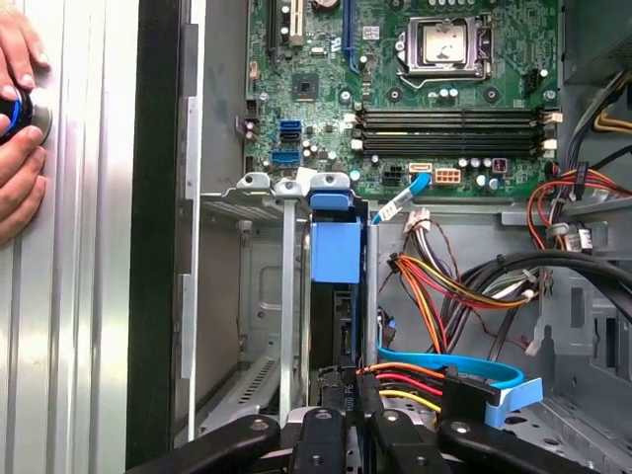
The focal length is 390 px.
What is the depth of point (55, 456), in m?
0.34
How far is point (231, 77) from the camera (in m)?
0.29
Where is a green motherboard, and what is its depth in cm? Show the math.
Location: (405, 63)
Edges: (249, 99), (556, 99)
Size in the image = 556 - 249 = 307 px
True size ≈ 23.8 cm
Distance from the camera = focal length * true size / size in the image = 390 * 23.8 / 307 = 30.2 cm
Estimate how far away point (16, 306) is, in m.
0.35
